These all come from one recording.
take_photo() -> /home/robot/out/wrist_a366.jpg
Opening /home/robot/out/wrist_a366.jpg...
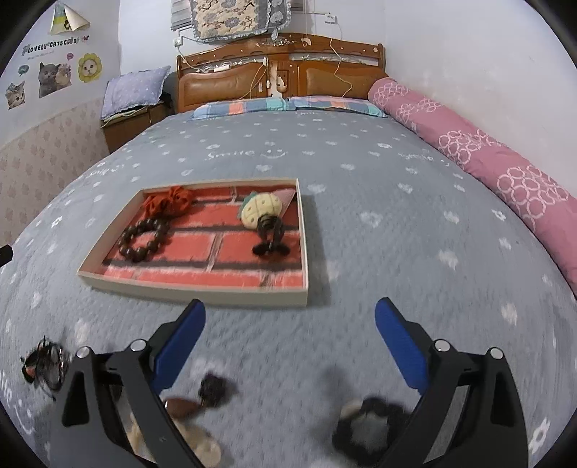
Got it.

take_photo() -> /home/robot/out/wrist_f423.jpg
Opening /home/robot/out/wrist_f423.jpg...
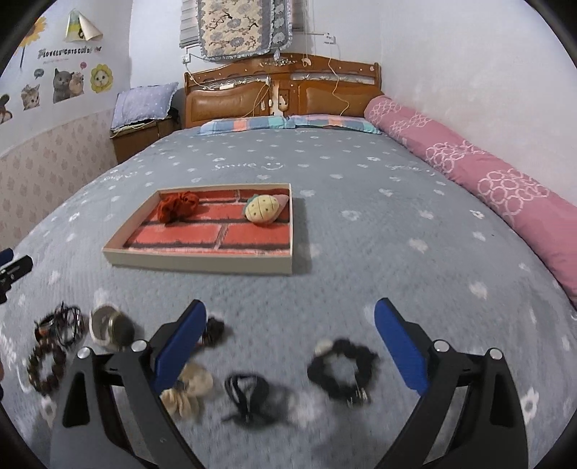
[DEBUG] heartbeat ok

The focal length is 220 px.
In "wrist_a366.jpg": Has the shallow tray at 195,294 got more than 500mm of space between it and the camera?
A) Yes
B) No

B

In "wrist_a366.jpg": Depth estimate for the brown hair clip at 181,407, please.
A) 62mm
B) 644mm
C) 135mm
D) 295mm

C

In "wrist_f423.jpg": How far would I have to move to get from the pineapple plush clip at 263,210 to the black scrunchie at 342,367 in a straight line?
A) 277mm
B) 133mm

A

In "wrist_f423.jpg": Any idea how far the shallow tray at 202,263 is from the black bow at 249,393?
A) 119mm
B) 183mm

B

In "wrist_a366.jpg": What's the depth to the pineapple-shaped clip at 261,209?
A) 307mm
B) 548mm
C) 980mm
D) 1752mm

A

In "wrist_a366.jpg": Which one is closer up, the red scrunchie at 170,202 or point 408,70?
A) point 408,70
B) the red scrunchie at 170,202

B

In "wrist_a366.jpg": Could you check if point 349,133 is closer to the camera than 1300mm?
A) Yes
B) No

A

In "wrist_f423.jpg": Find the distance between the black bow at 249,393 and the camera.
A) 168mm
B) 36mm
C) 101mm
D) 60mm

A

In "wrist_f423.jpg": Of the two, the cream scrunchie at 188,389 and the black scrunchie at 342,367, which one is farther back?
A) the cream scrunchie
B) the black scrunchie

B

